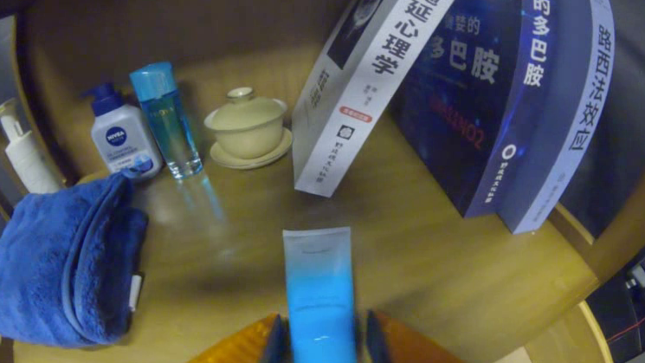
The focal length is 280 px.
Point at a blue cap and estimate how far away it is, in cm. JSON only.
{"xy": [104, 100], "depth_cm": 19.1}
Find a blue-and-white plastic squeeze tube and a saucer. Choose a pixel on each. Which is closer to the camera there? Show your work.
Blue-and-white plastic squeeze tube: at (319, 304), depth ≈ 13.7 cm
Saucer: at (258, 162), depth ≈ 25.4 cm
Depths: 13.7 < 25.4
Closer to the camera: blue-and-white plastic squeeze tube
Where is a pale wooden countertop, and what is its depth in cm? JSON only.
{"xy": [461, 269], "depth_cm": 17.3}
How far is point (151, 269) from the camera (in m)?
0.185
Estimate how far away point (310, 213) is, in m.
0.220
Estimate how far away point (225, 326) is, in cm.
15.2
